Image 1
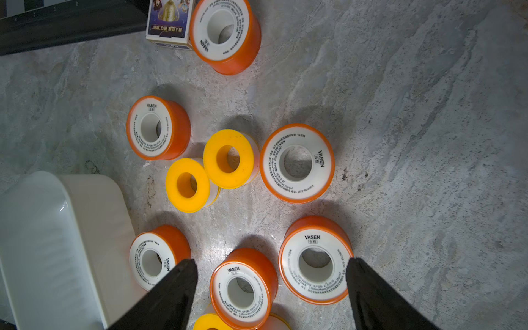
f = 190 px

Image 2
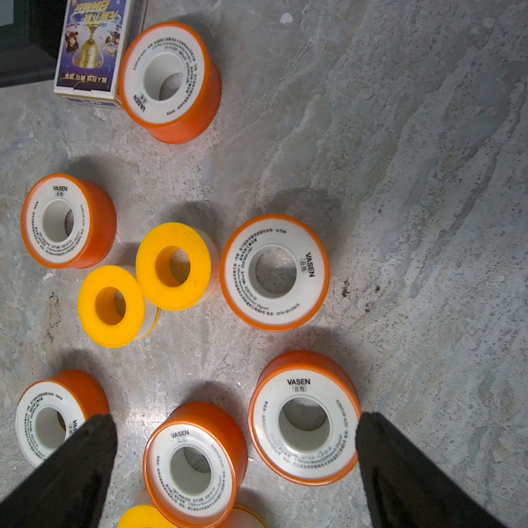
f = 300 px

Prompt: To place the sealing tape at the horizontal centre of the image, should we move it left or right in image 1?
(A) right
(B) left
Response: A

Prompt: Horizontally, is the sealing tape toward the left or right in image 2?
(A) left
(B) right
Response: A

